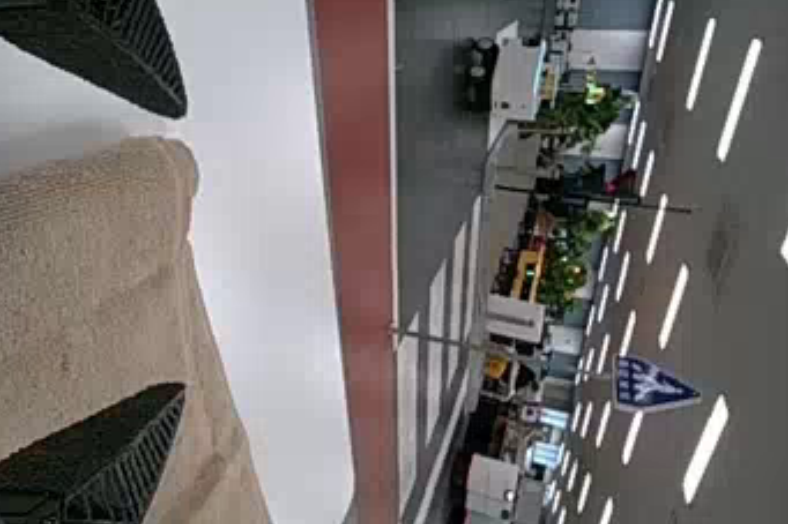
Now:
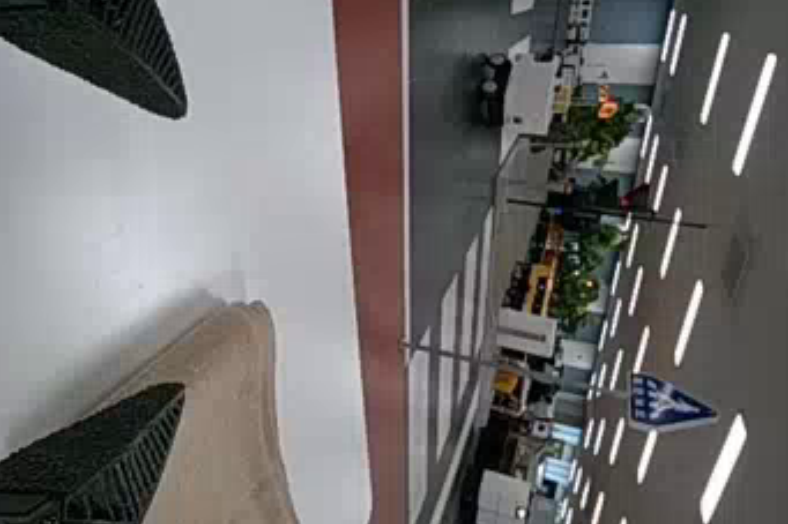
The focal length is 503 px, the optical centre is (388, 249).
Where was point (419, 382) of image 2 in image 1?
[407, 367]
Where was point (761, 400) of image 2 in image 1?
[749, 384]
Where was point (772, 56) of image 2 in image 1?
[757, 42]
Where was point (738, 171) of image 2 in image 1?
[722, 158]
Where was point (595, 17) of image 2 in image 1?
[583, 2]
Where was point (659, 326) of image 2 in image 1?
[645, 311]
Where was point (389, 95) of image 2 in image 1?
[375, 79]
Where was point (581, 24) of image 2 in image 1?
[569, 10]
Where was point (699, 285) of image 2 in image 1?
[683, 270]
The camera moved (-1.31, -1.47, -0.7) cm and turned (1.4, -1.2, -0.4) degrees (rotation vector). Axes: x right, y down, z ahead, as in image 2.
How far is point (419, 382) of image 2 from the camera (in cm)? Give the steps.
Match in image 1: (407, 367)
Lens distortion: small
With the camera's turn undone = (407, 367) rotated by (-1.4, 1.2, 0.4) degrees = (417, 380)
Parallax in x = 417 - 419 = -2 px, too small to triangulate
Depth ≈ 434.5 cm
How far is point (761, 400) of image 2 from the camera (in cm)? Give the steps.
Match in image 1: (749, 384)
Lens distortion: small
With the camera's turn undone = (749, 384) rotated by (-1.4, 1.2, 0.4) degrees = (767, 402)
Parallax in x = 767 - 761 = 6 px, too small to triangulate
Depth ≈ 399.3 cm
